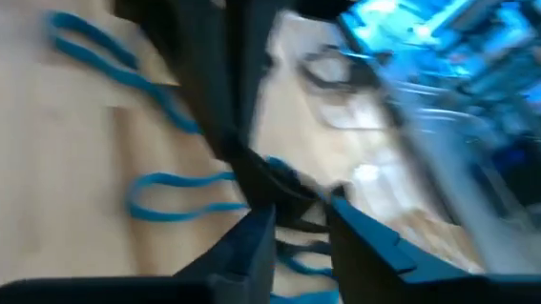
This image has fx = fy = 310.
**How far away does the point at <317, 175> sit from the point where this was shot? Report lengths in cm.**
34.7

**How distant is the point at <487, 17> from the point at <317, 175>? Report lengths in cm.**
361.1

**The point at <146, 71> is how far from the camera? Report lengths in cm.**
28.0

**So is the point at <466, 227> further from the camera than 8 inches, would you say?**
yes

